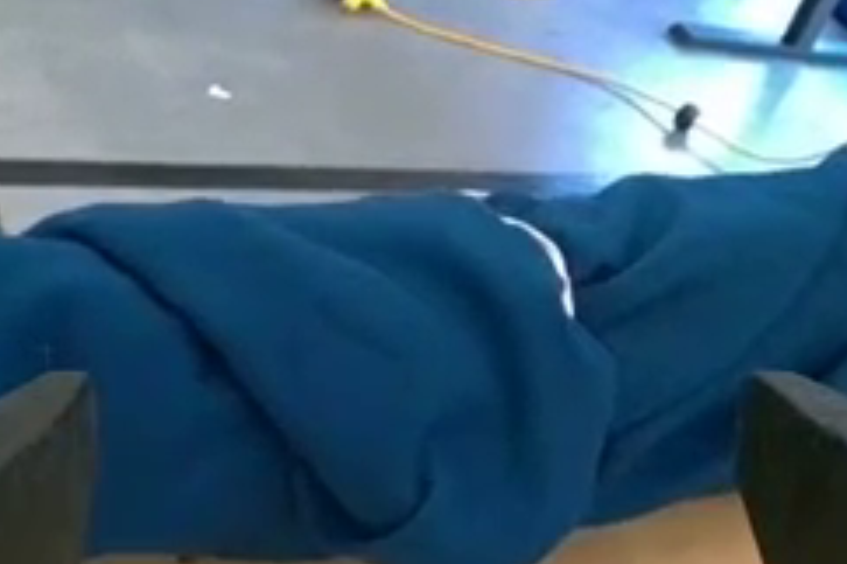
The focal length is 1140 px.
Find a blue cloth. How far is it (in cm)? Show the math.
Location: (365, 408)
Endpoints: (319, 209), (336, 555)
Apparent span = √((336 − 319)² + (555 − 209)²) = 346 px
Actual span ≈ 7.5 cm
Distance = focal length × actual span ÷ apparent span = 1140 × 7.5 ÷ 346 = 24.7 cm
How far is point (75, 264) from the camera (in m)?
0.23
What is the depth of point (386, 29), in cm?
253.0
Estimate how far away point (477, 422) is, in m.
0.24
